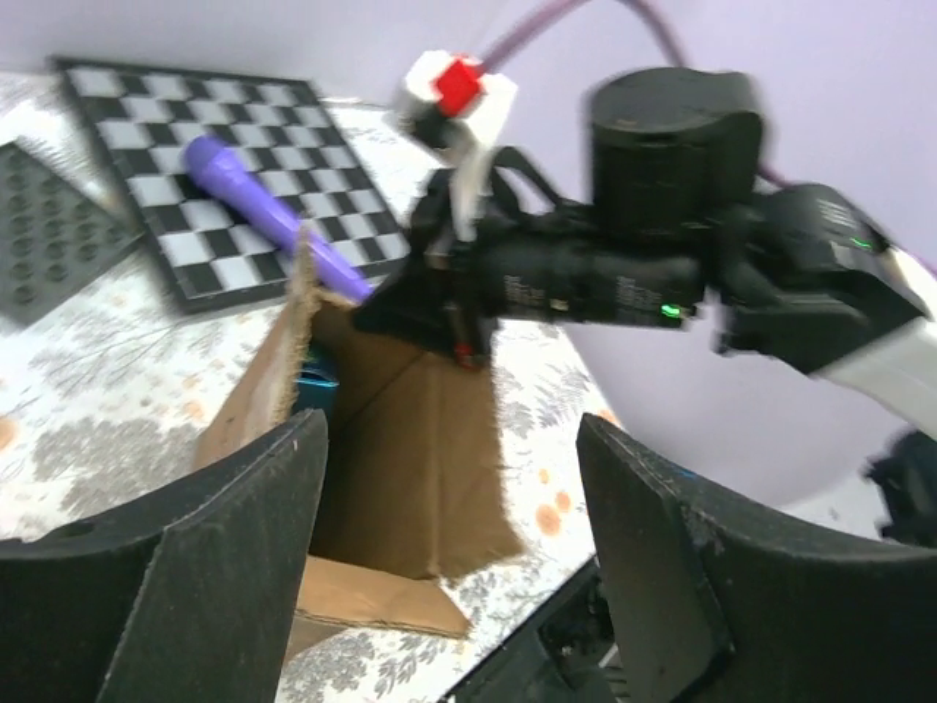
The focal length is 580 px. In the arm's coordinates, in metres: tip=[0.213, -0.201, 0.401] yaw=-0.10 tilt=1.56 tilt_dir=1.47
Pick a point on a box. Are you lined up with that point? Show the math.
Box: pixel (412, 508)
Where the gripper would land, going straight down: (141, 665)
Error right in the image ≈ 0.094 m
Error up in the image ≈ 0.069 m
Image right, in the arm's axes = (cos(yaw), sin(yaw)) = (cos(-0.10), sin(-0.10)) = (0.995, -0.100)
Image up, in the arm's axes = (-sin(yaw), cos(yaw)) = (0.100, 0.995)
Move = error right · image right + error up · image up = 0.094 · (0.995, -0.100) + 0.069 · (0.100, 0.995) = (0.100, 0.059) m
New position = tip + move = (0.213, -0.201) + (0.100, 0.059) = (0.313, -0.142) m
Length of the move = √(0.100² + 0.059²) = 0.116 m
Lined up (within 0.02 m)? 0.116 ≥ 0.02, so no
